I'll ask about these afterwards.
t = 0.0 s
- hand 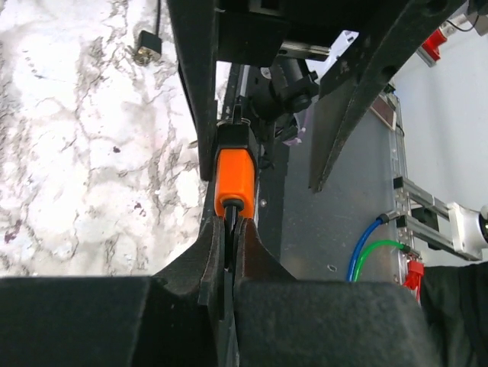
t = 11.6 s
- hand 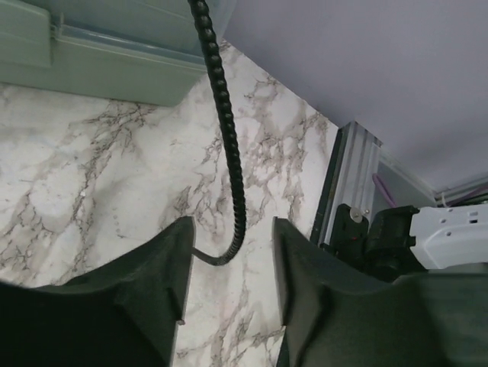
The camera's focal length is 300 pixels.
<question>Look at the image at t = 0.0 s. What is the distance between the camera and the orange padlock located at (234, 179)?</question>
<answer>14 centimetres</answer>
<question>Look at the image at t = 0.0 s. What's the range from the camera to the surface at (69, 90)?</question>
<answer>38 centimetres</answer>
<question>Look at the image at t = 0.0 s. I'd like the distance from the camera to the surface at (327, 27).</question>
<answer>16 centimetres</answer>
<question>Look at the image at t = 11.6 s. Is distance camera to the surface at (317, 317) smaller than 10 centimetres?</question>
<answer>yes</answer>
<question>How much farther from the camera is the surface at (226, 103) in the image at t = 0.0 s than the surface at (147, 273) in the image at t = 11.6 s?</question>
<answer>45 centimetres</answer>
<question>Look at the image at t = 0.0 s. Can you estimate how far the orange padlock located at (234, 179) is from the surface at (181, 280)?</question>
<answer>8 centimetres</answer>
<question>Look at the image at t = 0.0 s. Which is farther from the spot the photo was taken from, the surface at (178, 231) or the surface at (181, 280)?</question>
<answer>the surface at (178, 231)</answer>
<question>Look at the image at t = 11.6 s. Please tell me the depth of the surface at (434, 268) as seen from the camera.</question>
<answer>35 centimetres</answer>
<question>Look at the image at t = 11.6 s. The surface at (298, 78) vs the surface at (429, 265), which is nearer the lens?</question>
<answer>the surface at (429, 265)</answer>
